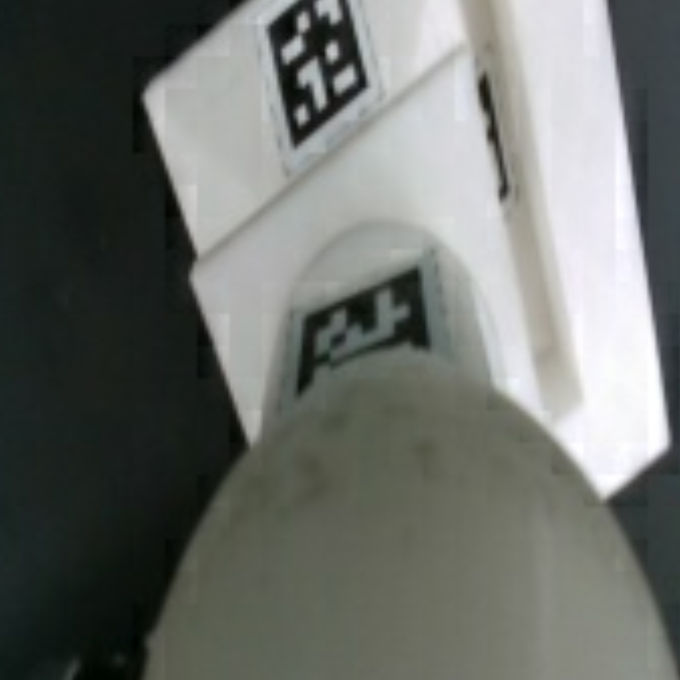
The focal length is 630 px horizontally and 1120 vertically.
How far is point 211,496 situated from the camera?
8.04 inches

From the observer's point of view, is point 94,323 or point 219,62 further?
point 94,323

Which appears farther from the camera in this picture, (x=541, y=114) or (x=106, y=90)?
(x=106, y=90)

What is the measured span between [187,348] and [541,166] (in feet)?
0.35

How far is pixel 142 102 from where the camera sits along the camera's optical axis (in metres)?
0.18

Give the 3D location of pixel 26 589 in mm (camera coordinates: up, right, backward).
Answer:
(-45, -101, -208)

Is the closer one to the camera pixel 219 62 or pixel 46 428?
pixel 219 62

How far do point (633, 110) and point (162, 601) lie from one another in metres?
0.17

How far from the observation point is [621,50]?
0.588 feet

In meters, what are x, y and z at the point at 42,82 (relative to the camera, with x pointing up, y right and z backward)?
(0.039, -0.079, -0.174)

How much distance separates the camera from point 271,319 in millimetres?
127

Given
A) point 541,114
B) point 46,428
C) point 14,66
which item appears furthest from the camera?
point 46,428

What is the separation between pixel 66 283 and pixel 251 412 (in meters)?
0.08

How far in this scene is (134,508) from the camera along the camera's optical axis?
0.20 meters

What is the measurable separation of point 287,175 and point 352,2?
3.0cm

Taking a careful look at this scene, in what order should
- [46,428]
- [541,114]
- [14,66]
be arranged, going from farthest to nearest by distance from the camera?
1. [46,428]
2. [14,66]
3. [541,114]

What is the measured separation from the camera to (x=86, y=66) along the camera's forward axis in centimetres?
17.4

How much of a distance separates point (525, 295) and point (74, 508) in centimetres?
14.3

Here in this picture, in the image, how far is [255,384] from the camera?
130 millimetres

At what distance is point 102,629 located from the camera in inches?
8.37

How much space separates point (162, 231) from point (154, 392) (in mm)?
29

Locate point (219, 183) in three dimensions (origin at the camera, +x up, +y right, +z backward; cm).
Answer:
(2.4, -3.3, -17.4)

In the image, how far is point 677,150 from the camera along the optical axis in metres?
0.19
